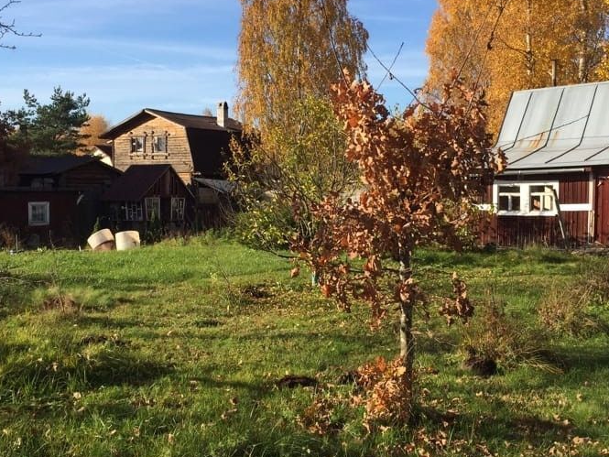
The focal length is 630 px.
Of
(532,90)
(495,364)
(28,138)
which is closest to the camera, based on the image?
(495,364)

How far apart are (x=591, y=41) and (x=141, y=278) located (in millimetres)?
19966

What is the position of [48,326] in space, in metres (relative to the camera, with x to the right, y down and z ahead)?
(-2.89, 1.10, 7.20)

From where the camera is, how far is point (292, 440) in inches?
168

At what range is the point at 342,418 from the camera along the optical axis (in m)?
4.93

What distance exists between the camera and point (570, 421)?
5.09 metres

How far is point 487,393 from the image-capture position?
5746 mm

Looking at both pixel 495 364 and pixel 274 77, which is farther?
pixel 274 77

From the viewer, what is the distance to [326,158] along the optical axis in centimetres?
1152

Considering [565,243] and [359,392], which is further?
[565,243]

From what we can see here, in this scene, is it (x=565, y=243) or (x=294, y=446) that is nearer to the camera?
(x=294, y=446)

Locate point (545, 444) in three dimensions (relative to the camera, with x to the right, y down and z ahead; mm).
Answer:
(1761, 1579, 4612)

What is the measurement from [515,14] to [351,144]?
21691mm

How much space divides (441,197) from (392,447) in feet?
5.80

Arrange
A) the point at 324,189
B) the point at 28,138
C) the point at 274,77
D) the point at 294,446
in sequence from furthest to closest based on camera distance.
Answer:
the point at 28,138
the point at 274,77
the point at 324,189
the point at 294,446

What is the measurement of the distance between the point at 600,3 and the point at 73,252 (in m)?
20.0

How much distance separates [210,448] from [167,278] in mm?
9156

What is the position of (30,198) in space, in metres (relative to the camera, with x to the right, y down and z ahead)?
(-12.60, -1.40, 29.31)

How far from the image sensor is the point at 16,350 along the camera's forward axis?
605 centimetres

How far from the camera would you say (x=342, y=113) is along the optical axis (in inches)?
174

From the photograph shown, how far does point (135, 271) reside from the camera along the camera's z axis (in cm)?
1390

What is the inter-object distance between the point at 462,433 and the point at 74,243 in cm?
2678

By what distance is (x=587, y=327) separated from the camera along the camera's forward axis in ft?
25.8
